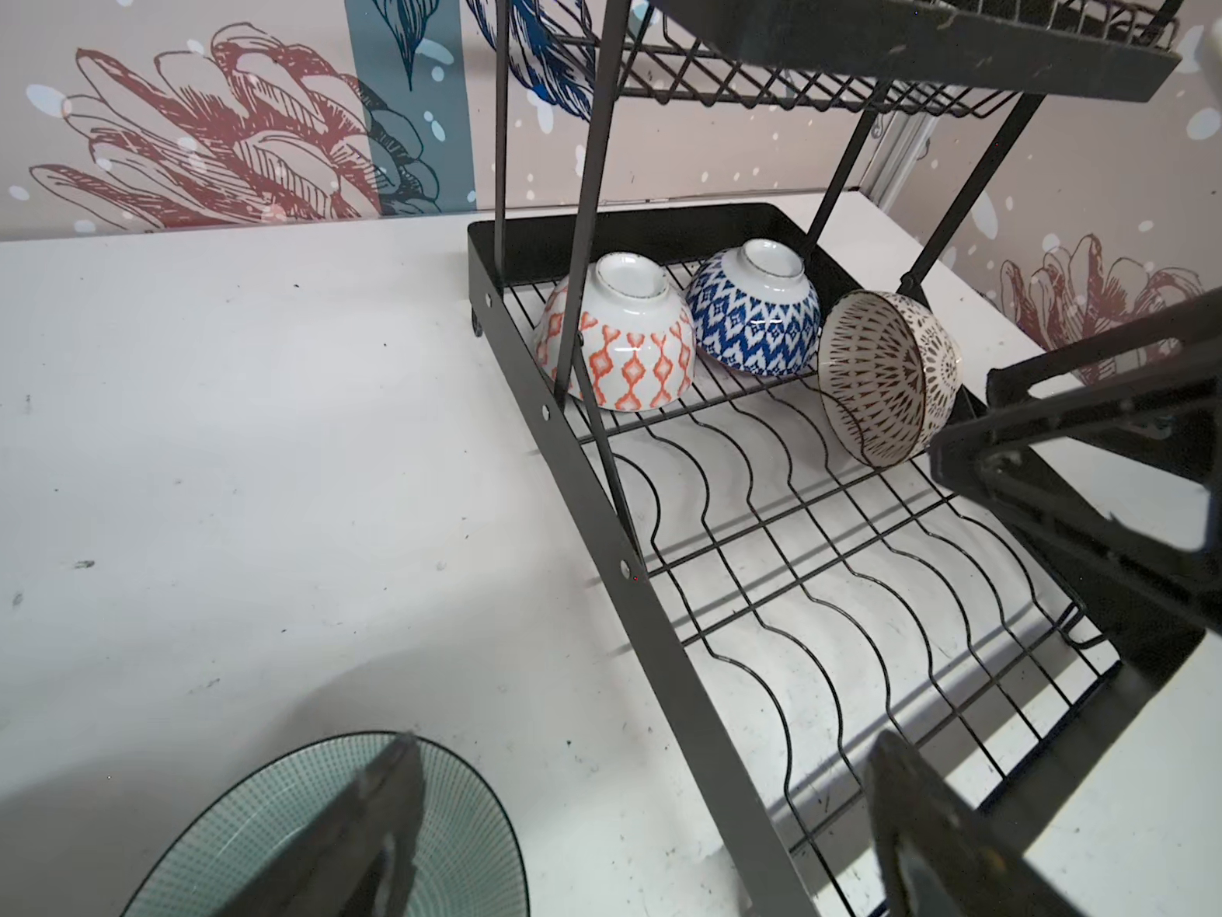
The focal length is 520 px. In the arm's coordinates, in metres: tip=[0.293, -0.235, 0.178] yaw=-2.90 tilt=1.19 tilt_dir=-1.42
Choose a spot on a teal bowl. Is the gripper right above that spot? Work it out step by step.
Teal bowl: at (470, 891)
Going straight down, the gripper lands at: (554, 857)
Gap right in the image: about -0.031 m
Gap up in the image: about -0.013 m
Image right, in the arm's axes = (cos(yaw), sin(yaw)) = (cos(-2.90), sin(-2.90)) = (-0.971, -0.239)
Image up, in the arm's axes = (-sin(yaw), cos(yaw)) = (0.239, -0.971)
Move = gap right * image right + gap up * image up = -0.031 * (-0.971, -0.239) + (-0.013) * (0.239, -0.971) = (0.027, 0.020) m
New position = tip + move = (0.293, -0.235) + (0.027, 0.020) = (0.320, -0.215) m
Length of the move = sqrt(0.027^2 + 0.020^2) = 0.034 m
Lined up (within 0.02 m)? 0.034 >= 0.02, so no
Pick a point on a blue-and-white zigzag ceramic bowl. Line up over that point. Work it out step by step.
Blue-and-white zigzag ceramic bowl: at (750, 296)
Going straight down, the gripper lands at: (554, 857)
Gap right in the image: about 0.099 m
Gap up in the image: about 0.296 m
Image right, in the arm's axes = (cos(yaw), sin(yaw)) = (cos(-2.90), sin(-2.90)) = (-0.971, -0.239)
Image up, in the arm's axes = (-sin(yaw), cos(yaw)) = (0.239, -0.971)
Move = gap right * image right + gap up * image up = 0.099 * (-0.971, -0.239) + 0.296 * (0.239, -0.971) = (-0.025, -0.311) m
New position = tip + move = (0.293, -0.235) + (-0.025, -0.311) = (0.268, -0.546) m
Length of the move = sqrt((-0.025)^2 + (-0.311)^2) = 0.312 m
Lined up before the move (within 0.02 m)? 0.312 >= 0.02, so no
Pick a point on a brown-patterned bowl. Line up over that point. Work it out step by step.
Brown-patterned bowl: at (889, 357)
Going straight down, the gripper lands at: (554, 857)
Gap right in the image: about 0.194 m
Gap up in the image: about 0.257 m
Image right, in the arm's axes = (cos(yaw), sin(yaw)) = (cos(-2.90), sin(-2.90)) = (-0.971, -0.239)
Image up, in the arm's axes = (-sin(yaw), cos(yaw)) = (0.239, -0.971)
Move = gap right * image right + gap up * image up = 0.194 * (-0.971, -0.239) + 0.257 * (0.239, -0.971) = (-0.127, -0.296) m
New position = tip + move = (0.293, -0.235) + (-0.127, -0.296) = (0.166, -0.531) m
Length of the move = sqrt((-0.127)^2 + (-0.296)^2) = 0.322 m
Lined up before the move (within 0.02 m)? 0.322 >= 0.02, so no
